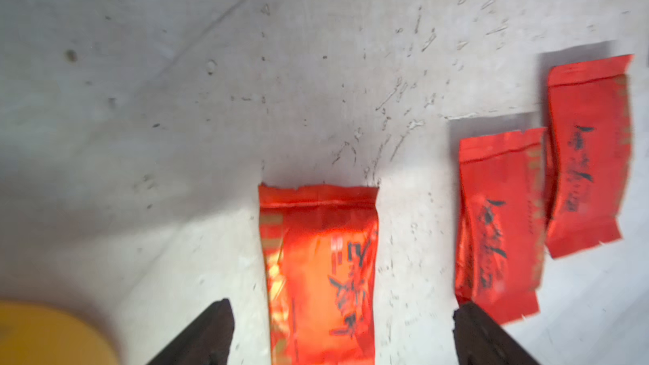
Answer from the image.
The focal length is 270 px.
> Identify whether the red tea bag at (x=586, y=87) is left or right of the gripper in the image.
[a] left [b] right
b
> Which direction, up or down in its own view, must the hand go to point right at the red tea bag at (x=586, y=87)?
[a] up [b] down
a
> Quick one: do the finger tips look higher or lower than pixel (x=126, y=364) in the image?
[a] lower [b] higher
b
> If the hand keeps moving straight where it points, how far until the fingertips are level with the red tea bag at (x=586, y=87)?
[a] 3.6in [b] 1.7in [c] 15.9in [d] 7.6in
a
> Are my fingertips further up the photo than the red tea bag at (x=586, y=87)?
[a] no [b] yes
a
